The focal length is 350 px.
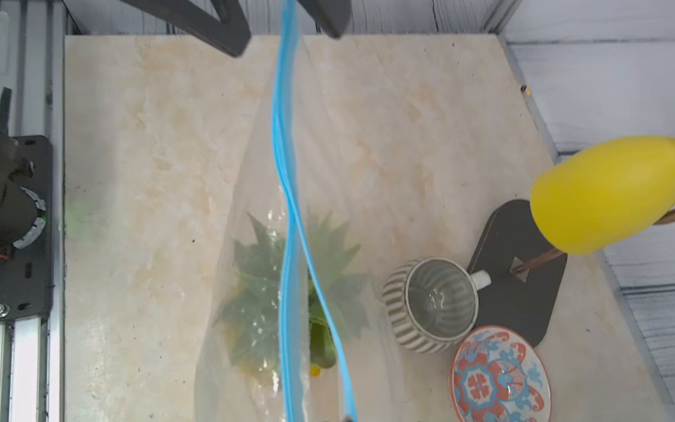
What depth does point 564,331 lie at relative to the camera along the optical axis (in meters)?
0.458

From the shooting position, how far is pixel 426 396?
39.6 cm

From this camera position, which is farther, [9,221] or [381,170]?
[381,170]

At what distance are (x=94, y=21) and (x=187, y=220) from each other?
1.052 ft

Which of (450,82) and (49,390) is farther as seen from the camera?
(450,82)

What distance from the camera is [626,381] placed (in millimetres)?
447

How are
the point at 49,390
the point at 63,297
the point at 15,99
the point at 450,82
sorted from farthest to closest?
the point at 450,82 → the point at 15,99 → the point at 63,297 → the point at 49,390

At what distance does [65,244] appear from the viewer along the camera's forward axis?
38.4 centimetres

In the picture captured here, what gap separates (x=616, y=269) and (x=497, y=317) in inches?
9.06

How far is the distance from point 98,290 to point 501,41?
0.728 m

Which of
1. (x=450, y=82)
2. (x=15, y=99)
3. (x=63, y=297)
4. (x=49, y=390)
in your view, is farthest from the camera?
(x=450, y=82)

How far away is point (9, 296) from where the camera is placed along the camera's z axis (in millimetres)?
346

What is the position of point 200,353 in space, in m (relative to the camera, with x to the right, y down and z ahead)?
(-0.146, 0.143, 0.369)

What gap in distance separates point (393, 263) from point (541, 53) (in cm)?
45.3

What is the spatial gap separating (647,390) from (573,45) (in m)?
0.477

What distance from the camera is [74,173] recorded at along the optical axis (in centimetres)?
41.5

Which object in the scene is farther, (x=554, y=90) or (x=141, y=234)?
(x=554, y=90)

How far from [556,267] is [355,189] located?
11.53 inches

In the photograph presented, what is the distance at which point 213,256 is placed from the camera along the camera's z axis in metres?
0.413

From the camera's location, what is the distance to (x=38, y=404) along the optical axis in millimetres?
325

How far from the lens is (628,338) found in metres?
0.472

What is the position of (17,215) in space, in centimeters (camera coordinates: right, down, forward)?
(-31.1, 0.5, 34.2)

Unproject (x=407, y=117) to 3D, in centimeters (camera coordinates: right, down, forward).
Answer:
(10.9, -13.2, 54.8)
